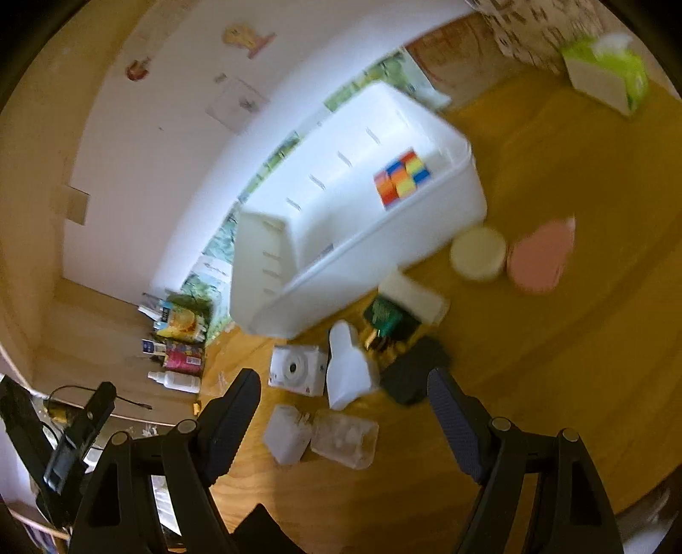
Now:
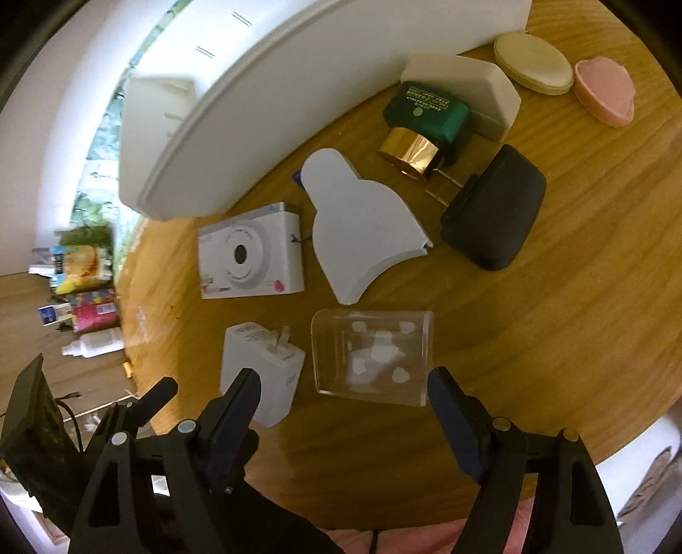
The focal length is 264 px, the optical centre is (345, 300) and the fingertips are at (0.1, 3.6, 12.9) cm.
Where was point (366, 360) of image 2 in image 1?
[343, 441]
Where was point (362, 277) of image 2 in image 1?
[343, 398]
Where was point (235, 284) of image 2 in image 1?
[286, 382]
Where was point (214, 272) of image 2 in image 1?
[277, 372]
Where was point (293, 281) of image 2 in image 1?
[315, 390]
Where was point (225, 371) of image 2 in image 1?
[268, 429]
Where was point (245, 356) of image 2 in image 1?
[280, 420]
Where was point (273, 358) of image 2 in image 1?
[295, 427]
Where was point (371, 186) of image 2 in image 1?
[354, 351]
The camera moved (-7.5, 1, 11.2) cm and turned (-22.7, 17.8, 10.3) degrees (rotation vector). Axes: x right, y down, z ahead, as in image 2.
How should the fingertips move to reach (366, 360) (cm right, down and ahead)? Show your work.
Match in image 1: (343, 441)
Lens distortion: noticeable, but triangulation still works here
With the camera's turn undone = (343, 441) rotated by (22.7, -17.8, -10.3) degrees = (278, 333)
Shift in x = 278 - 366 = -88 px
Pixels from centre = 278 - 345 = -67 px
Depth = (focal length * move right - pixels from centre * move ahead) / shift = (264 * (-7.5) - (-67) * 11.2) / (-88) = (-1980 - (-750.4)) / (-88) = -1229.6 / (-88) = 14.0 cm
Right of the camera = (x - centre x) * depth / focal length = (366 - 345) * 14.0 / 264 = 1.1 cm
Down from the camera = (y - centre y) * depth / focal length = (360 - 300) * 14.0 / 264 = 3.2 cm
From the fingertips = (right, down, depth) - fingertips = (1.1, 3.2, 14.0) - (0.1, 3.6, 12.9) = (1.0, -0.4, 1.1) cm
If I closed now, would that point be between the fingertips? maybe
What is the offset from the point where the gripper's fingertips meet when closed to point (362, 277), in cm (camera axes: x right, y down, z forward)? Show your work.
Match in image 1: (343, 398)
Lens distortion: small
With the camera's turn undone = (343, 398) rotated by (22.7, -17.8, -10.3) degrees = (269, 297)
Shift in x = 269 - 362 = -93 px
Pixels from centre = 269 - 345 = -76 px
Depth = (focal length * move right - pixels from centre * move ahead) / shift = (264 * (-7.5) - (-76) * 11.2) / (-93) = (-1980 - (-851.2)) / (-93) = -1128.8 / (-93) = 12.1 cm
Right of the camera = (x - centre x) * depth / focal length = (362 - 345) * 12.1 / 264 = 0.8 cm
Down from the camera = (y - centre y) * depth / focal length = (277 - 300) * 12.1 / 264 = -1.1 cm
From the fingertips = (right, down, depth) - fingertips = (0.8, -1.1, 12.1) - (0.1, 3.6, 12.9) = (0.7, -4.7, -0.8) cm
If I closed now, would that point be between the fingertips? no
